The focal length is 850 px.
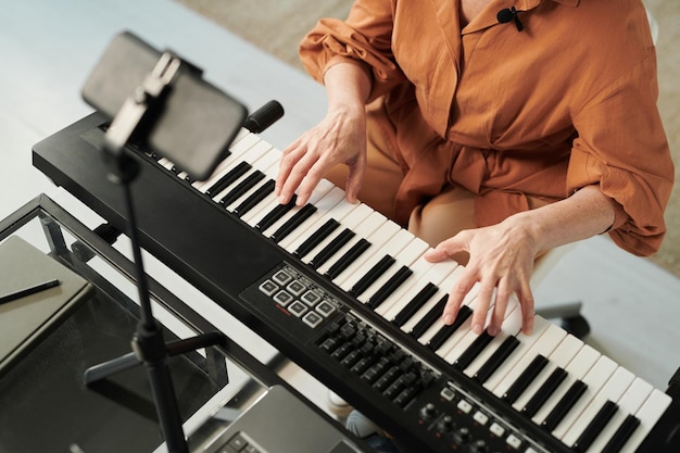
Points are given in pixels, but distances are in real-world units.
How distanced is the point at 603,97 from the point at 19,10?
8.20ft

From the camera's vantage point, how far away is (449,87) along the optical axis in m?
1.65

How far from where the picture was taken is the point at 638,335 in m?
2.40

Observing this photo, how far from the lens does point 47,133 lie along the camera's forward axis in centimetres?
281

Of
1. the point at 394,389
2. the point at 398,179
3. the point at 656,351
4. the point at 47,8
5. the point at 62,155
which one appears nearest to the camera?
the point at 394,389

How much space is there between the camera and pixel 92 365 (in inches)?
59.4

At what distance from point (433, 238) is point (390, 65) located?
37 centimetres

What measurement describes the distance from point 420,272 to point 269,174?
0.35 m

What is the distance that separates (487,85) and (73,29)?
2.07m

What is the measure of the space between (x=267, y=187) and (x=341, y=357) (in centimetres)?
40

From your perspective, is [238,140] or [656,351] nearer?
[238,140]

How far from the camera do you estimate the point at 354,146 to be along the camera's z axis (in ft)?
5.41

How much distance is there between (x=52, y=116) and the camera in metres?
2.86

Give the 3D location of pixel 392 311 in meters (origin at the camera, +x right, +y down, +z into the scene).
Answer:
(0.09, 0.14, 1.41)

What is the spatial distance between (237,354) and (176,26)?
2.07 m

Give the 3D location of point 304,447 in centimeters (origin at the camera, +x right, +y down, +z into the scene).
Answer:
(-6, 35, 133)

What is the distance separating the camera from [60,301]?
155 cm

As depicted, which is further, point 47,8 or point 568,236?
point 47,8

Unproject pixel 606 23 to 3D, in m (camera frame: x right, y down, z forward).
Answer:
(0.46, -0.35, 1.48)

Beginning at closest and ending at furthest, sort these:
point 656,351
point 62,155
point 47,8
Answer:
point 62,155 < point 656,351 < point 47,8

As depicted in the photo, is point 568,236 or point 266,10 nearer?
point 568,236

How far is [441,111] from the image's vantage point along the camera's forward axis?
1692 millimetres

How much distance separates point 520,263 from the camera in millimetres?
1437
